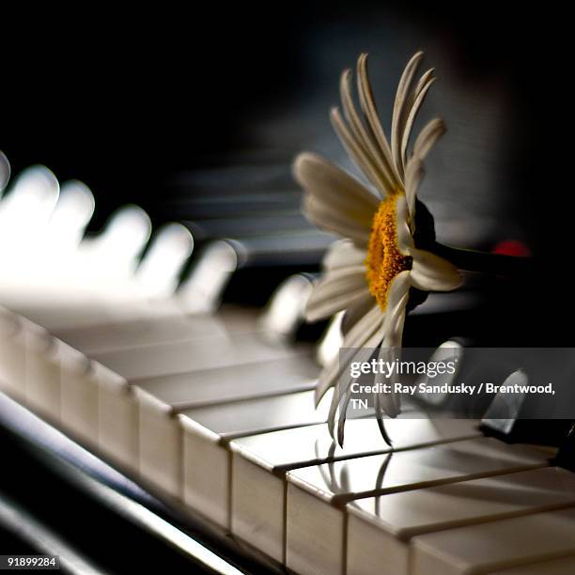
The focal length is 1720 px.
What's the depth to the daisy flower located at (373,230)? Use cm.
40.2

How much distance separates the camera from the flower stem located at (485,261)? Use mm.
375

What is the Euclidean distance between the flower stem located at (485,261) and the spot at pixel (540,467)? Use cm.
4.9

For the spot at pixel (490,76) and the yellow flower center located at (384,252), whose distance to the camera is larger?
spot at pixel (490,76)

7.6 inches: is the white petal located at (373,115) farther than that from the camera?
Yes

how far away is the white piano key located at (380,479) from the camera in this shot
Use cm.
37.8

